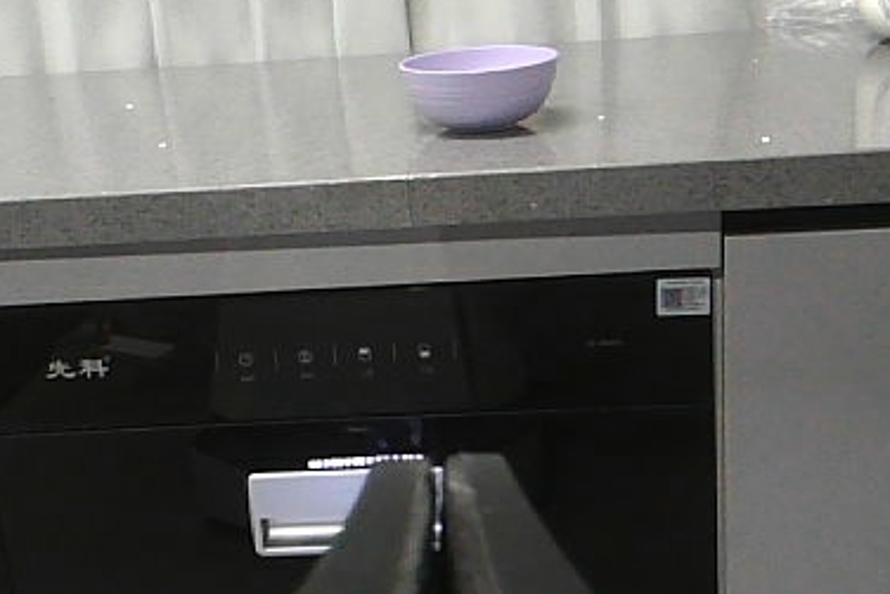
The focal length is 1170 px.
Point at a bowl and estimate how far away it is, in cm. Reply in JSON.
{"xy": [472, 86], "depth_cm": 91.3}
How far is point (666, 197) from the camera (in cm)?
83.3
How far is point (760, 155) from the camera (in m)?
0.827
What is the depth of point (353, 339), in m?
0.906
